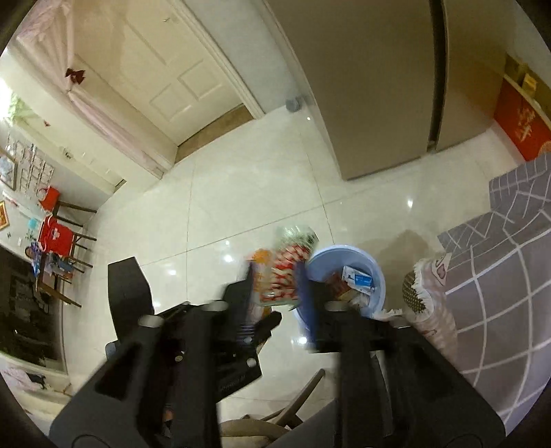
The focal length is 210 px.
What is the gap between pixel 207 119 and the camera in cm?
162.2

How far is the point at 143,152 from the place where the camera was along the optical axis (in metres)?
1.46

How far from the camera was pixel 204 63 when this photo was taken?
3.845 ft

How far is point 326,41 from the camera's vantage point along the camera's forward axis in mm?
364

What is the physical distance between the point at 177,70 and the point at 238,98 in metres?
0.54

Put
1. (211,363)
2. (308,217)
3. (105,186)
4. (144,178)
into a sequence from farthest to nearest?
1. (105,186)
2. (144,178)
3. (308,217)
4. (211,363)

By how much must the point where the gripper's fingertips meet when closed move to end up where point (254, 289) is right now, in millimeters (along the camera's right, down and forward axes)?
(-12, 0, -32)

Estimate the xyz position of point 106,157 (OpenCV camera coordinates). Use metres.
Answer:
(-1.402, -0.460, 1.298)

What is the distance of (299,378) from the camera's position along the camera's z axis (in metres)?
0.64

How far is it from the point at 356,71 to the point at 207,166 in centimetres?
120.0

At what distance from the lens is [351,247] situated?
0.52 metres

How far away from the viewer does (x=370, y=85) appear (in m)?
0.48

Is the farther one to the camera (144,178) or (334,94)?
(144,178)

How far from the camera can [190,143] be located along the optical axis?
1.69 m

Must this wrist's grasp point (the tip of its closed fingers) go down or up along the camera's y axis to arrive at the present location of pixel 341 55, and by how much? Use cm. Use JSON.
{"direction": "up", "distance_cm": 42.1}

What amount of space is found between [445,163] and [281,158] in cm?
83.7

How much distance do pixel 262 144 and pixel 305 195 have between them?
48.0 centimetres

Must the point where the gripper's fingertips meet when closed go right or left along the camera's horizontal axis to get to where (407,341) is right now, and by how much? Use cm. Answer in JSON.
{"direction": "right", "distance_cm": 4.6}

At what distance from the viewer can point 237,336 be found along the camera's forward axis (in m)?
0.07

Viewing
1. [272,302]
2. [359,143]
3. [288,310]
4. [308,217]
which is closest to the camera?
[272,302]

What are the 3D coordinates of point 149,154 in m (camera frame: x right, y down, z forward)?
(-1.078, -0.497, 1.520)

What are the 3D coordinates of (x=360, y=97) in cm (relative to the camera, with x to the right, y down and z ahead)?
(23.8, -33.2, 51.2)

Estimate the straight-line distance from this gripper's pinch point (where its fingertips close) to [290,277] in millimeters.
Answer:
9

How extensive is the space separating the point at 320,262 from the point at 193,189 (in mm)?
1084

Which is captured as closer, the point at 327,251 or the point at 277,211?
the point at 327,251

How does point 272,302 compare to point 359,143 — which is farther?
point 359,143

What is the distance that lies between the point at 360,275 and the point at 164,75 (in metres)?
1.72
